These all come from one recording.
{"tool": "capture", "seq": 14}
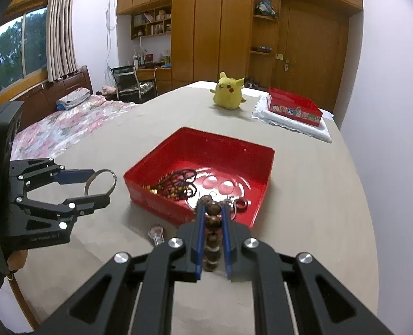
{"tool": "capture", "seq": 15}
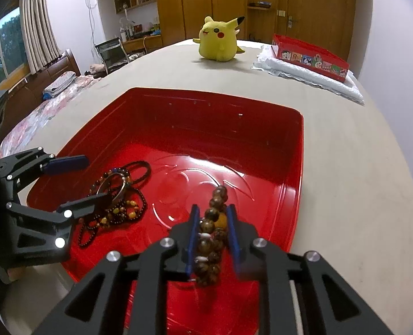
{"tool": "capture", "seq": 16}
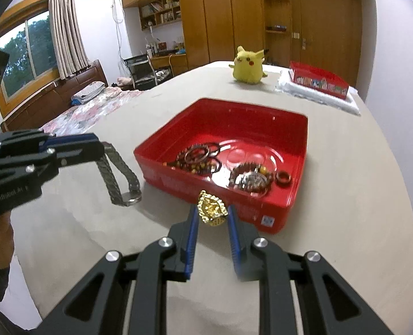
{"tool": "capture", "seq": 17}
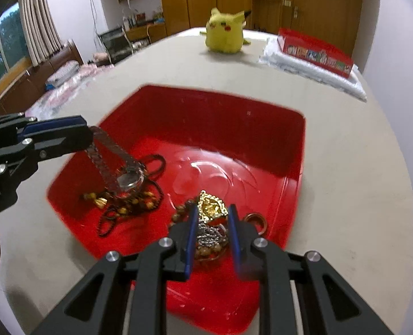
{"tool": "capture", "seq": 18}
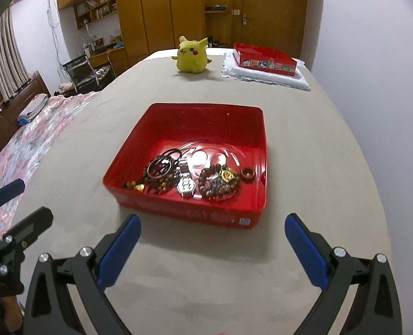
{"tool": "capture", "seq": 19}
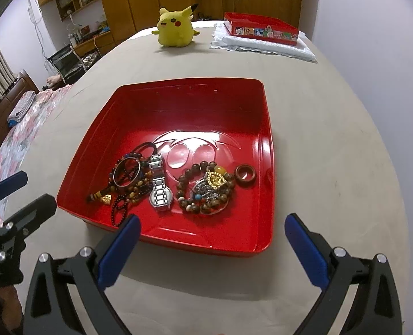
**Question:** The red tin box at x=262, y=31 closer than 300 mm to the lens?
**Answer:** No.

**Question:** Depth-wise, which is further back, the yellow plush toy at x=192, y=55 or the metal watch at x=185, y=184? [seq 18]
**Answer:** The yellow plush toy.

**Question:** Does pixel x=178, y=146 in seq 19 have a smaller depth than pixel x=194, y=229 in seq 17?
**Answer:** No.

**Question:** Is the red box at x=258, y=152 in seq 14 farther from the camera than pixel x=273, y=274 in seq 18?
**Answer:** Yes.

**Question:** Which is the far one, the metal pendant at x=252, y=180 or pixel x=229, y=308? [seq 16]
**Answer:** The metal pendant at x=252, y=180.

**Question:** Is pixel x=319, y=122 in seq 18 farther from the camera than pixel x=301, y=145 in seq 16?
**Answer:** Yes.

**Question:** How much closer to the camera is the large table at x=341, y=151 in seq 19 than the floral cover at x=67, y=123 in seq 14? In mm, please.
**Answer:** 1228 mm.

